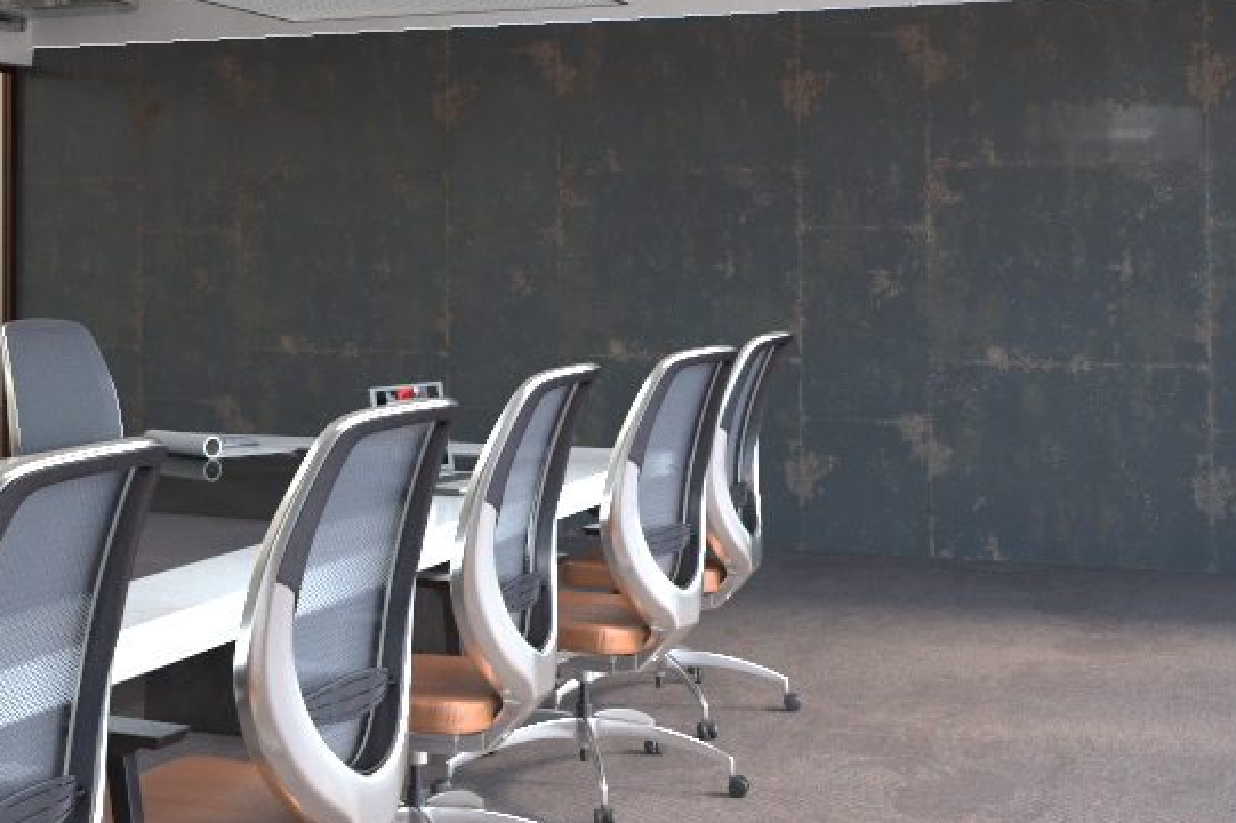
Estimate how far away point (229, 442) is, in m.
6.67
